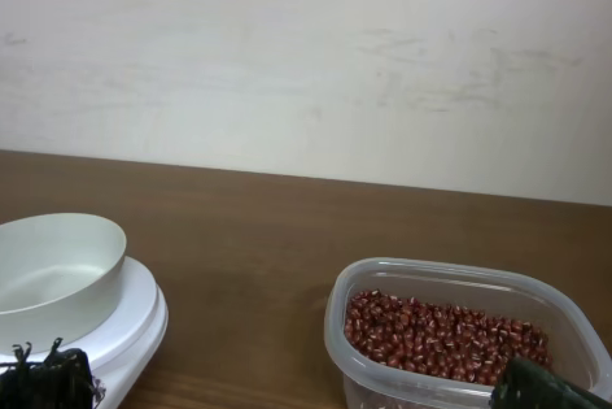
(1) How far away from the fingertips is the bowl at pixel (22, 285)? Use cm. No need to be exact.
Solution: roughly 31 centimeters
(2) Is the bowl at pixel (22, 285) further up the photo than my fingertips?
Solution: yes
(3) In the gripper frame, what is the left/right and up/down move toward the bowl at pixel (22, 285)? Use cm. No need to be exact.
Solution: 22 centimeters left and 11 centimeters down
